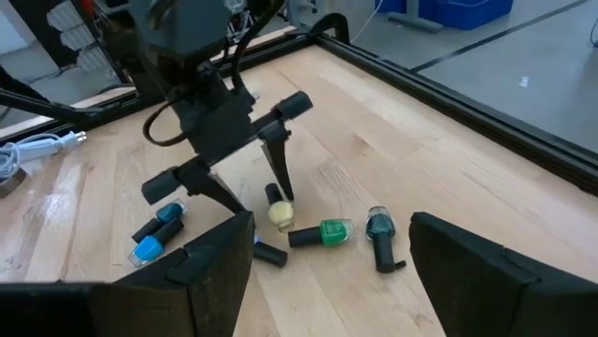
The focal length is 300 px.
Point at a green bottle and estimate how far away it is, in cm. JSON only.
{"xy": [333, 232], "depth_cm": 27.7}
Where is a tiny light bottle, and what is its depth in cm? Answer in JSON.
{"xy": [281, 213], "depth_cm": 30.3}
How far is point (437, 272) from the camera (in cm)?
8.6
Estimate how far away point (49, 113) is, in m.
0.544
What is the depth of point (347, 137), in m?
0.403
